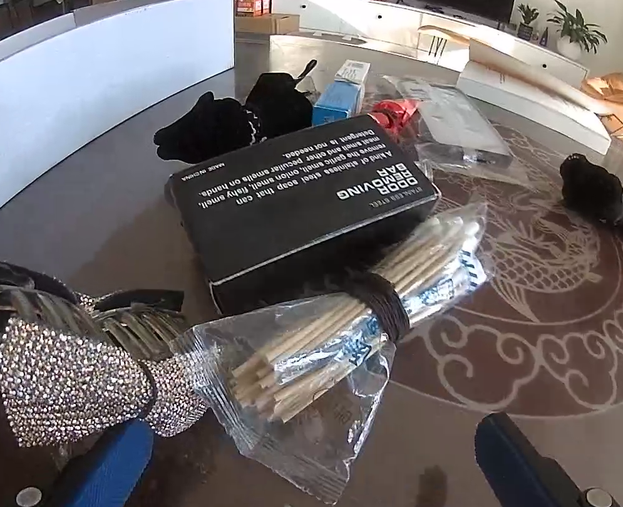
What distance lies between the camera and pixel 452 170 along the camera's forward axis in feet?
0.815

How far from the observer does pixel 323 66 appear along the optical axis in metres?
0.444

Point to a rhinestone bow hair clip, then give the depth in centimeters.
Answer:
(79, 375), 8.1 centimeters

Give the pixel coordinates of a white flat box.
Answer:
(529, 89)

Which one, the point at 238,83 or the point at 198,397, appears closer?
the point at 198,397

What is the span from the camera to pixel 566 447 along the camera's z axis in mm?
119

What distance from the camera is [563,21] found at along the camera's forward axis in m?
1.909

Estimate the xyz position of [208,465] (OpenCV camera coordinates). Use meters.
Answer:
(-0.035, 0.071, 0.113)

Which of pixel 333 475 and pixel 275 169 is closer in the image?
pixel 333 475

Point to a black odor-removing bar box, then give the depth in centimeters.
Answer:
[304, 205], 15.1 centimeters

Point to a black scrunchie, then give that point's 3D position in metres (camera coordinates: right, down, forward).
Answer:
[610,196], at (0.215, -0.049, 0.216)

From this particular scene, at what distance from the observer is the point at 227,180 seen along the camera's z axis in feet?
0.516

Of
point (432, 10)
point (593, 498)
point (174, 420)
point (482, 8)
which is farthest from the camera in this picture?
point (432, 10)

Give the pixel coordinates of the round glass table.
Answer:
(585, 437)

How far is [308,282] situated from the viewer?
16.4 centimetres

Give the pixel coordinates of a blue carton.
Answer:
(335,102)

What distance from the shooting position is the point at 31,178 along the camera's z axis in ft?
0.771

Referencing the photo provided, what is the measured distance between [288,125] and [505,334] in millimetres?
184

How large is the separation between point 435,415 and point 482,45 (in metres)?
0.473

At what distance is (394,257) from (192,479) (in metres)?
0.114

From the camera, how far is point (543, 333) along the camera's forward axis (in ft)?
0.534

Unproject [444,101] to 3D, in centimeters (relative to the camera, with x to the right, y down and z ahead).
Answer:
(12.8, -15.1, 34.1)
